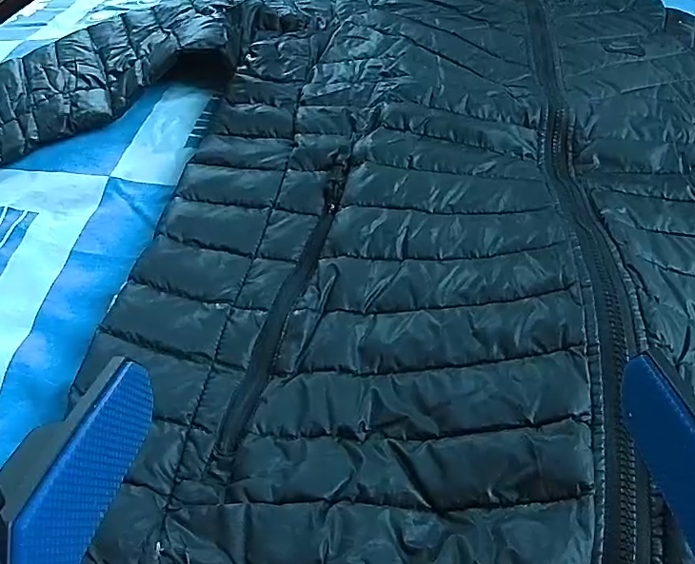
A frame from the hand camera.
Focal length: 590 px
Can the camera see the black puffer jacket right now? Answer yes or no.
yes
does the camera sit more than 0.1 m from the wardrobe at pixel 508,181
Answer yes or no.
No wardrobe in view, so I can't say.
